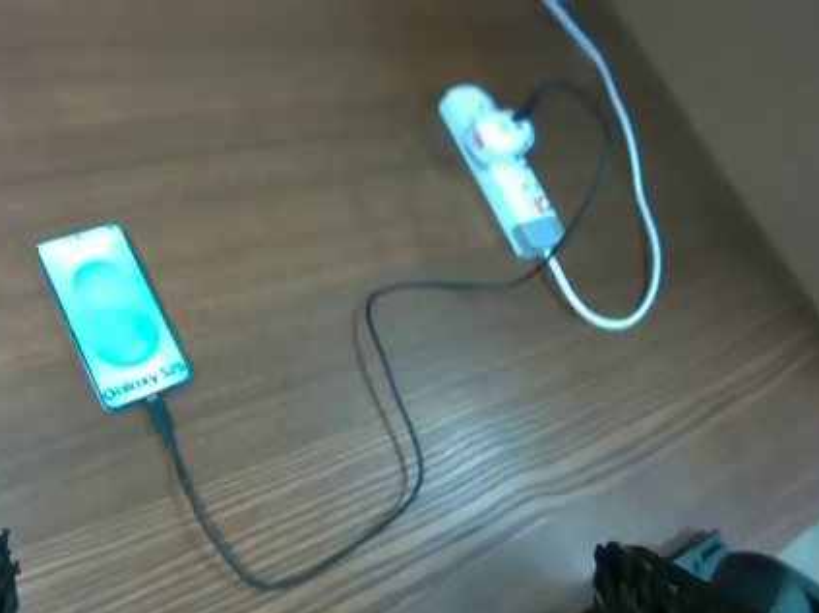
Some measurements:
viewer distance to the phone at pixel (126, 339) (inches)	18.7
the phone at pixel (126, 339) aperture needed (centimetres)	6.5
